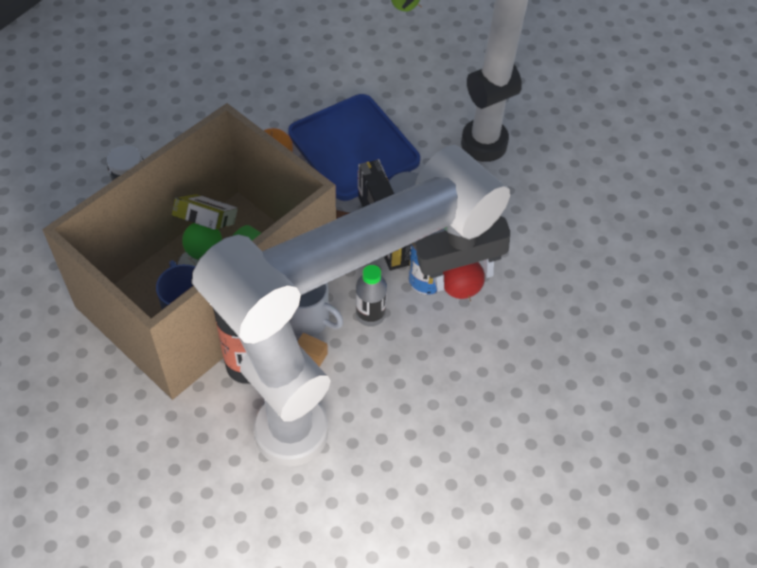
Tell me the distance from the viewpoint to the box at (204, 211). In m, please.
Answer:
1.65
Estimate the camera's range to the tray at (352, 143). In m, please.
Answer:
1.94
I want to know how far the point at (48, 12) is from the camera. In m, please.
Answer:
2.13
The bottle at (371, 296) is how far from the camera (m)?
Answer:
1.63
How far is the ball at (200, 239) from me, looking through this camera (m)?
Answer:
1.66
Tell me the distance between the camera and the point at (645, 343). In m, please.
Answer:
1.70
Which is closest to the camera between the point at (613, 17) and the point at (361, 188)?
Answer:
point at (361, 188)
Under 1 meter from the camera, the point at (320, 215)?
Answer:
no
